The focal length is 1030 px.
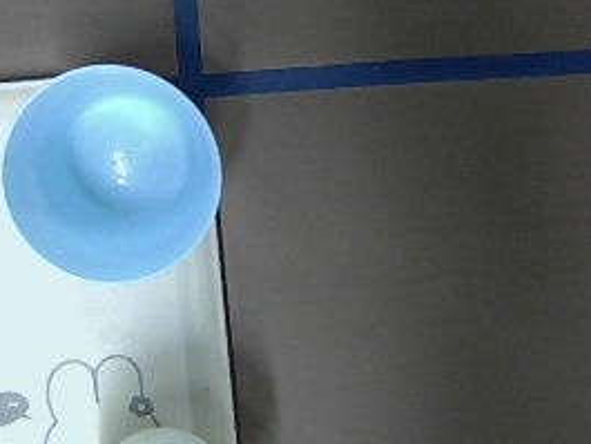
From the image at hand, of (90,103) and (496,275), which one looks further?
(496,275)

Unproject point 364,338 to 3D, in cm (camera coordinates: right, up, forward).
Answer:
(3.0, -5.1, 45.6)

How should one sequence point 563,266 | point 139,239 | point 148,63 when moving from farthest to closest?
point 563,266
point 148,63
point 139,239

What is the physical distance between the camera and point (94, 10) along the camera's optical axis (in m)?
0.424

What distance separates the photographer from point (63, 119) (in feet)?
1.347

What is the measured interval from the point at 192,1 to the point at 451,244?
0.497 feet

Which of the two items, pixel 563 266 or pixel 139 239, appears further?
pixel 563 266

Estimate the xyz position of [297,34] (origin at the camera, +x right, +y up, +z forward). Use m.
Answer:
(0.001, 0.078, 0.432)

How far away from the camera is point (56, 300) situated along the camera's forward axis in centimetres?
44.2

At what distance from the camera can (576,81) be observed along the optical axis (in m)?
0.445

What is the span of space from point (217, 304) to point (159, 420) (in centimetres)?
5.9

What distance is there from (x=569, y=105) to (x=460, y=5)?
0.207ft

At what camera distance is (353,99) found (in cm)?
43.8

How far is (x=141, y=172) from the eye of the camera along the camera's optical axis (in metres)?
0.433

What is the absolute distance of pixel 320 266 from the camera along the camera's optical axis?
1.475 feet

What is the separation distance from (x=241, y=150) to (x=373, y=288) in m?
0.083

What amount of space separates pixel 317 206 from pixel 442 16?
0.311 feet

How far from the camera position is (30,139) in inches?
14.85

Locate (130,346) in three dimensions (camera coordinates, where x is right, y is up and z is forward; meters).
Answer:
(-0.072, -0.054, 0.448)

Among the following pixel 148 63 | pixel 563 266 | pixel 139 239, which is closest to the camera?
pixel 139 239

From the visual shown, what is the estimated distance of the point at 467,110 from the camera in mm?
443

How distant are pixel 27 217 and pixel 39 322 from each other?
92mm
